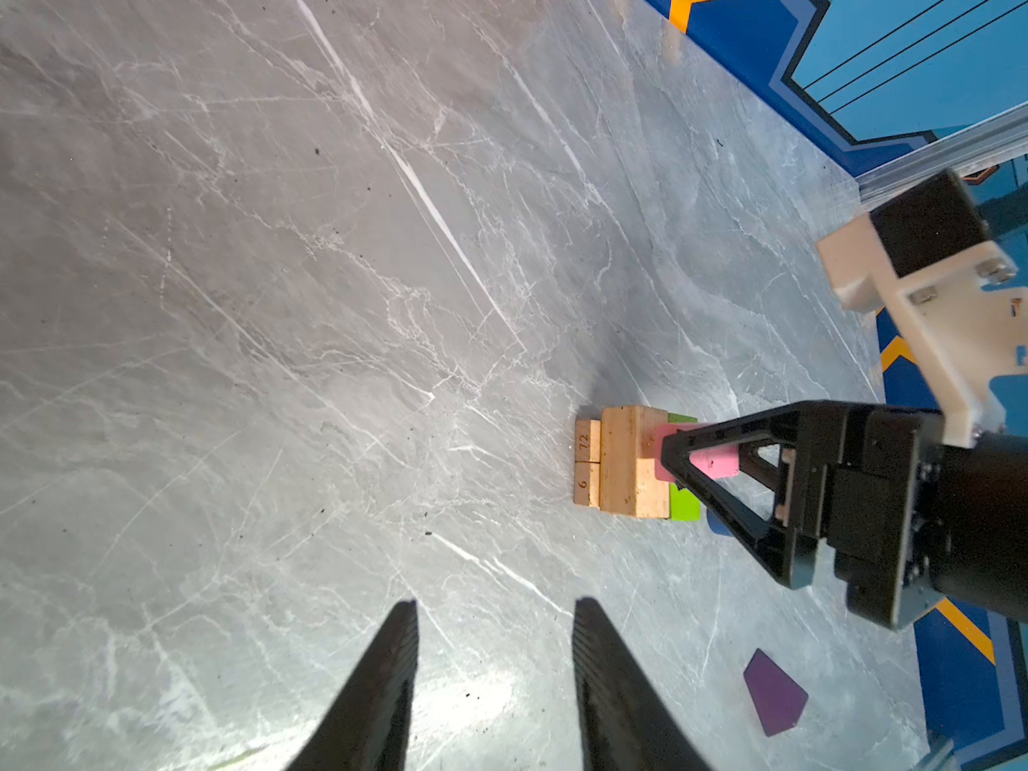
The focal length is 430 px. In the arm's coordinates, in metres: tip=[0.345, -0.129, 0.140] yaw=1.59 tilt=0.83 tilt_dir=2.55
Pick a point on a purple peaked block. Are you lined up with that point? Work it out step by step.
Purple peaked block: pixel (780, 700)
Going straight down, the gripper lands at: (344, 542)
Error right in the picture ≈ 0.334 m
Error up in the picture ≈ -0.136 m
Picture right, in the arm's axes = (cos(yaw), sin(yaw)) = (cos(1.59), sin(1.59)) = (-0.019, 1.000)
Picture up, in the arm's axes = (-sin(yaw), cos(yaw)) = (-1.000, -0.019)
Move = error right × picture right + error up × picture up = 0.334 × (-0.019, 1.000) + (-0.136) × (-1.000, -0.019) = (0.130, 0.337) m
Goal = tip + move = (0.345, -0.129) + (0.130, 0.337) = (0.475, 0.208) m
Length of the move = √(0.130² + 0.337²) = 0.361 m
Lined up (within 0.02 m)? 0.361 ≥ 0.02, so no
